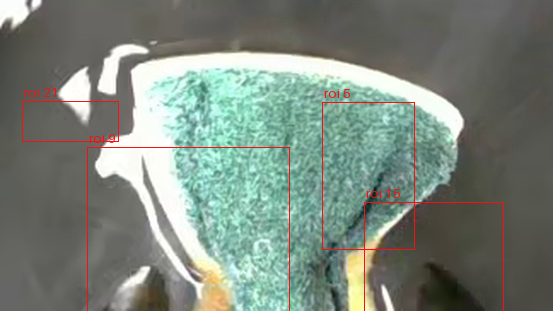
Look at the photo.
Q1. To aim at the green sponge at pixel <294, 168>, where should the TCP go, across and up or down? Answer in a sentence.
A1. The alignment correction needed for the green sponge at pixel <294, 168> in the gripper's own frame is 0.1 centimetres right and 2.3 centimetres up.

